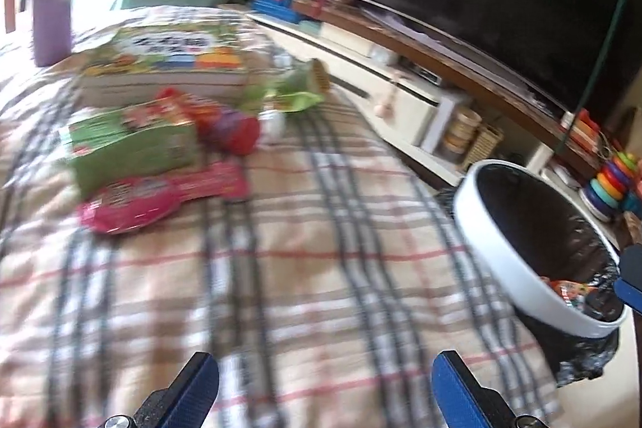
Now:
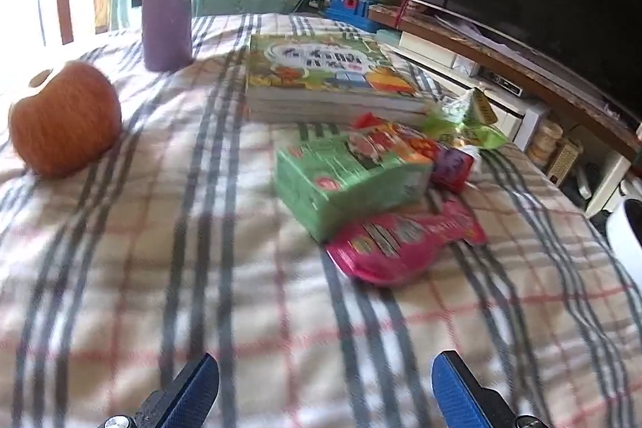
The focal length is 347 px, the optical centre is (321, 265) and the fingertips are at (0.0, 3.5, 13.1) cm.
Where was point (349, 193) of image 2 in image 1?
[100, 157]
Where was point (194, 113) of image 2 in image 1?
[43, 103]
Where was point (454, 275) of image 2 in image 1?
[188, 226]
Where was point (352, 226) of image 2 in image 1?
[106, 187]
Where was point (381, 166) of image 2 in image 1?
[138, 131]
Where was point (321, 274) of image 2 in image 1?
[72, 226]
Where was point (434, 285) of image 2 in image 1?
[163, 235]
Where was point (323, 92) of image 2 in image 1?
[146, 74]
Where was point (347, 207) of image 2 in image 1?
[103, 170]
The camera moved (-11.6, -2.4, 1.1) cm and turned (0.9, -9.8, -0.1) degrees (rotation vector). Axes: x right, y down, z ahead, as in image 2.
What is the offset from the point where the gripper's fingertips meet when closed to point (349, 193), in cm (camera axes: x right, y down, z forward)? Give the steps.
Match in image 1: (100, 157)
Lens distortion: too large to triangulate
Estimated depth ≈ 17.5 cm
Right of the camera = (x - centre x) × depth / focal length = (349 - 321) × 17.5 / 347 = 1.4 cm
Down from the camera = (y - centre y) × depth / focal length = (193 - 265) × 17.5 / 347 = -3.6 cm
From the fingertips = (right, down, depth) - fingertips = (1.4, -3.6, 17.5) - (0.0, 3.5, 13.1) = (1.4, -7.1, 4.4) cm
Between the fingers? no
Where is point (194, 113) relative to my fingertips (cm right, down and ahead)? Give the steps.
Match in image 1: (43, 103)
Lens distortion: too large to triangulate
Estimated depth ≈ 25.4 cm
Right of the camera ≈ -10.5 cm
Down from the camera ≈ -12.5 cm
From the fingertips = (right, down, depth) - fingertips = (-10.5, -12.5, 25.4) - (0.0, 3.5, 13.1) = (-10.5, -16.0, 12.3) cm
Between the fingers? no
